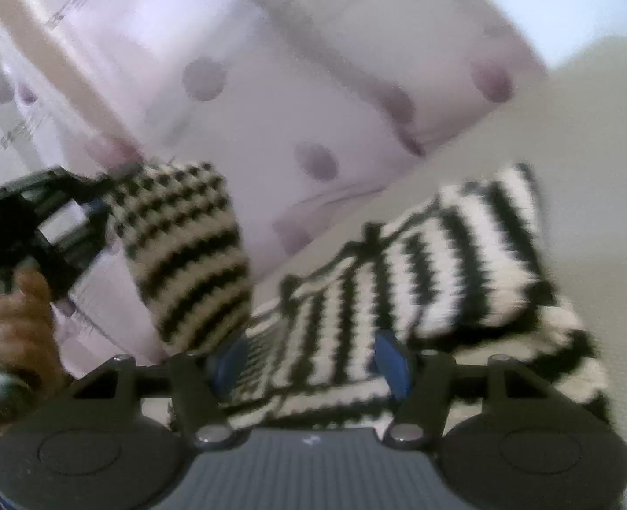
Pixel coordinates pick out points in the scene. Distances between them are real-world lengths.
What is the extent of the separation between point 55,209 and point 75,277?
0.211 ft

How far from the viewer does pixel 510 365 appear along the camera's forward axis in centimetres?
7.9

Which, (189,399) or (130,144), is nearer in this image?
(189,399)

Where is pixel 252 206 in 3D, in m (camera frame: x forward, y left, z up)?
(0.589, 0.111, 0.088)

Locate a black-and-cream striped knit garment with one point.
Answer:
(459, 264)

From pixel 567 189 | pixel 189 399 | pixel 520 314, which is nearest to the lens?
pixel 189 399

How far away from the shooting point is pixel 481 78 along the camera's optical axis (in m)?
0.38

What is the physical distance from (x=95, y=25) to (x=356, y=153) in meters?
0.56

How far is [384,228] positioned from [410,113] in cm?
18.3

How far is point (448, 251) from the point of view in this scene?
0.26m

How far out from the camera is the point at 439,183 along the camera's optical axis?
378mm

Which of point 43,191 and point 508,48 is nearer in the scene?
point 43,191

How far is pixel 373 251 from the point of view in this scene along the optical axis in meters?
0.37

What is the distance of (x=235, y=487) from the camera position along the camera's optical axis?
0.139 feet

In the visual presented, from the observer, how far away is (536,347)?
0.471 ft

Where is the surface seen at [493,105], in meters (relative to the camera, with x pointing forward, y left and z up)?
(0.395, -0.259, 0.218)

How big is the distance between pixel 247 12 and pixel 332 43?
140mm

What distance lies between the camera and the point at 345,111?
461 mm
